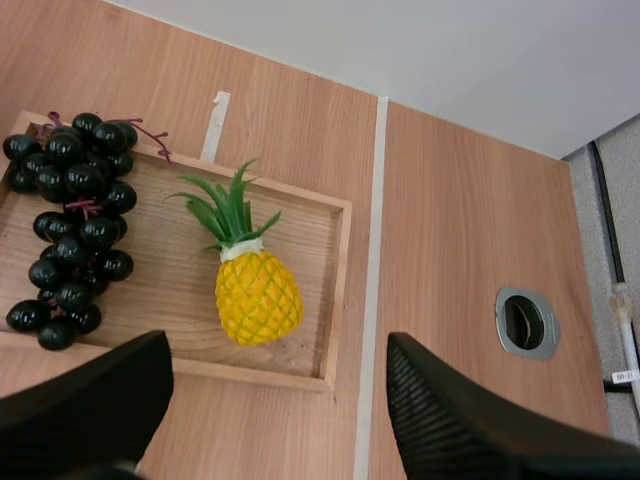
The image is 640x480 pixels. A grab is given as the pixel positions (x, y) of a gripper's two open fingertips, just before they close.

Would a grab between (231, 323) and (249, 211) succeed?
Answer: No

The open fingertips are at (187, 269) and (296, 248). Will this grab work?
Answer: Yes

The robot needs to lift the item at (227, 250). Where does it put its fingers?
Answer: [[197, 270], [281, 246]]

